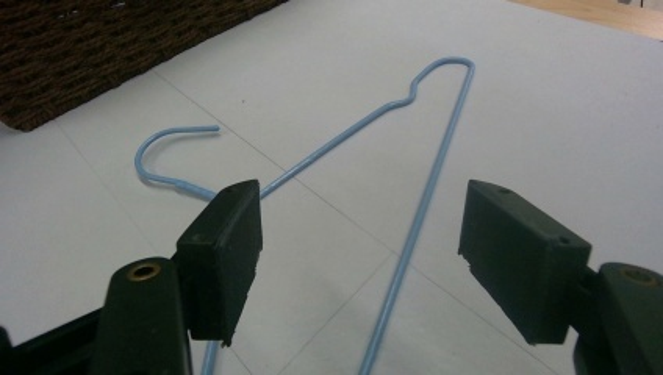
From the camera's viewpoint, is the surface at [97, 135] closer in than the surface at [69, 275]?
no

If I'm looking through this camera, how far away is the surface at [532, 244] (mm)? Answer in a sentence.
I'd say 73 millimetres.

I need the depth offset of the surface at [374, 16] relative to the surface at [568, 238], please. Report lengths in mm. Tell me briefly.
279 millimetres.

Tell me the distance from the viewpoint to the surface at [286, 338]. Report lengths in mm. Tell me briefly.
Estimated at 164 millimetres.

depth of the surface at [399, 92]
Report lengths in mm. Tell me briefly.
272 millimetres.

Tell me how far it is between the surface at [532, 244] and the surface at [374, 16]. Report lengths in mm. Tell me briefly.
Somewhere around 334 millimetres.

